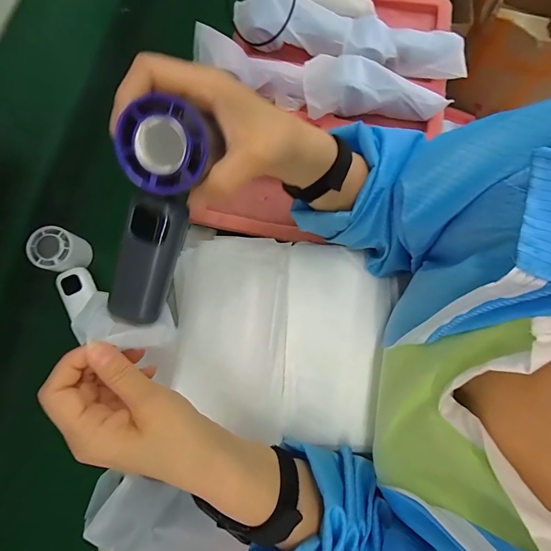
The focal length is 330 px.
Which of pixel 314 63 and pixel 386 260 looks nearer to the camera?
pixel 386 260

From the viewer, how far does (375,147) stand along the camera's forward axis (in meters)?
0.335

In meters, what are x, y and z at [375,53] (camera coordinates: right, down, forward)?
(0.145, -0.323, 0.484)

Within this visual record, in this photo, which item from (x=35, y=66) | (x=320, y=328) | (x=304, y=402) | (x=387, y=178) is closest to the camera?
(x=387, y=178)

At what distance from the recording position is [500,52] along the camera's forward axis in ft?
2.908

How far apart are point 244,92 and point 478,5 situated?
1131mm

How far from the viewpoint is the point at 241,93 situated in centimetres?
21.6

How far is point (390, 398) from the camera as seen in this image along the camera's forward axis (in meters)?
0.306

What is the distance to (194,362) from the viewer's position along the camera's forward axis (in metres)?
0.376

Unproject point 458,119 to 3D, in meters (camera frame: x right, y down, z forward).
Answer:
(0.603, -0.513, 1.093)

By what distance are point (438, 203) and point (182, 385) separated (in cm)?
30.5

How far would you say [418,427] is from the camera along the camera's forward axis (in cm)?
26.3

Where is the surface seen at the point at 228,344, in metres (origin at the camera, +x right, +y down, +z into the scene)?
(-0.056, 0.083, 0.399)

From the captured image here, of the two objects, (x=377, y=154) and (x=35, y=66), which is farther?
(x=35, y=66)

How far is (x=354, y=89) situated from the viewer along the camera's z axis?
45.0cm

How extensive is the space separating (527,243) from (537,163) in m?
0.047

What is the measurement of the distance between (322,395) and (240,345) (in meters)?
0.110

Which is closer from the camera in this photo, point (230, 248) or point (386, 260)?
point (386, 260)

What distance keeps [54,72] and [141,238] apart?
76.6 cm

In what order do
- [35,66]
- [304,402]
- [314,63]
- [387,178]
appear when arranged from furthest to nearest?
1. [35,66]
2. [314,63]
3. [304,402]
4. [387,178]

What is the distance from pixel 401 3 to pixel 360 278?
493 millimetres

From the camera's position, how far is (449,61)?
1.564ft

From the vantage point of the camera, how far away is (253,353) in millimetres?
400
